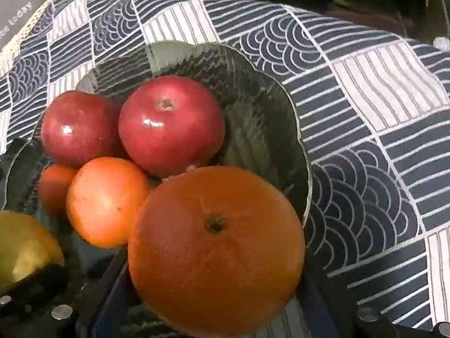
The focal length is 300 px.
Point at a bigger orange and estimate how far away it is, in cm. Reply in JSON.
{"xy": [217, 246], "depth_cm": 8.4}
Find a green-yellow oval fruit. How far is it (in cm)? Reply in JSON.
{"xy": [10, 246], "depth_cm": 13.4}
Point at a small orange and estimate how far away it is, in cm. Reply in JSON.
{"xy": [108, 189], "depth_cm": 17.4}
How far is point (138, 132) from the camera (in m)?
0.179
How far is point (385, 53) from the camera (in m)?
0.187
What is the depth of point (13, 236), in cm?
13.7
